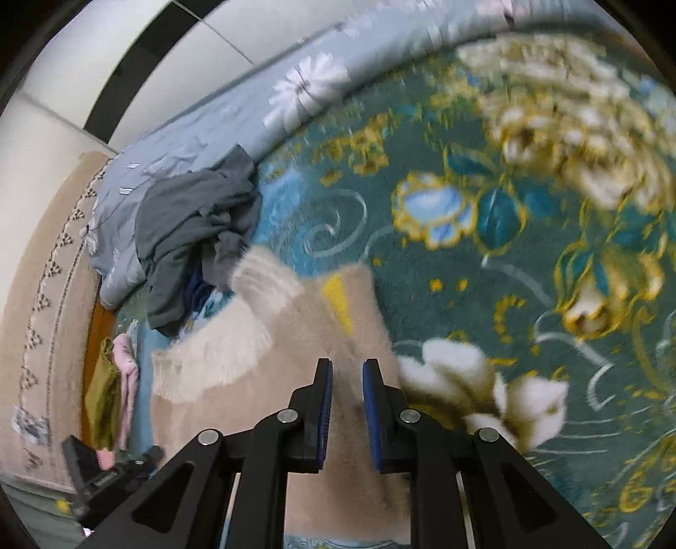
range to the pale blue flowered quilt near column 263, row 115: 398 millimetres
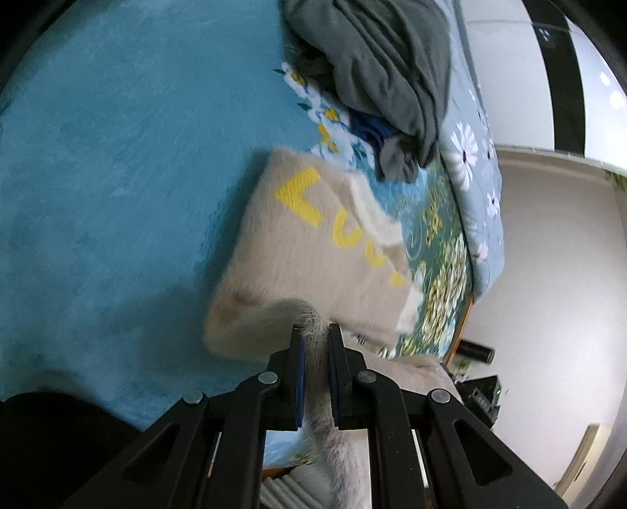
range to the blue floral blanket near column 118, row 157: 132 millimetres
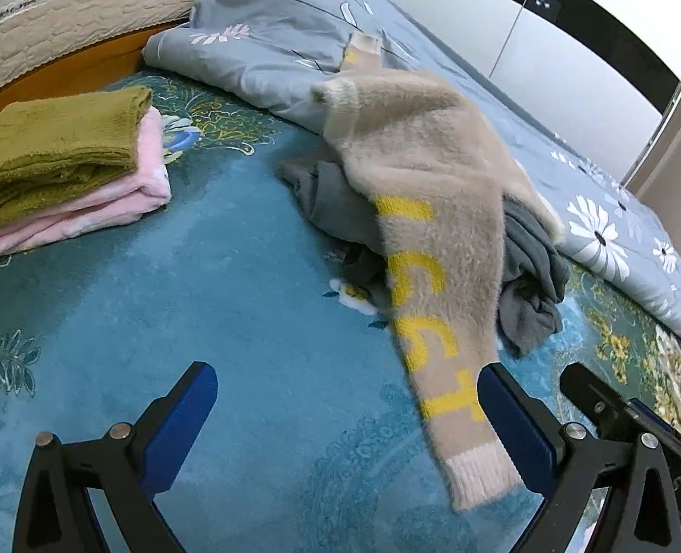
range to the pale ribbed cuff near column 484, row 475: 198 millimetres
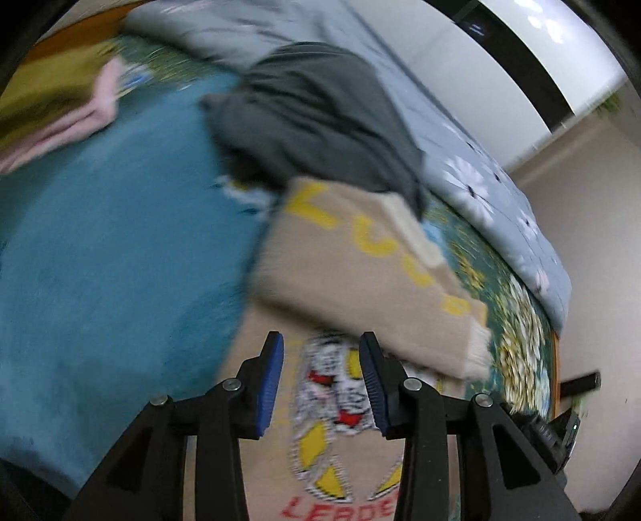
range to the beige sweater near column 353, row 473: 179 millimetres
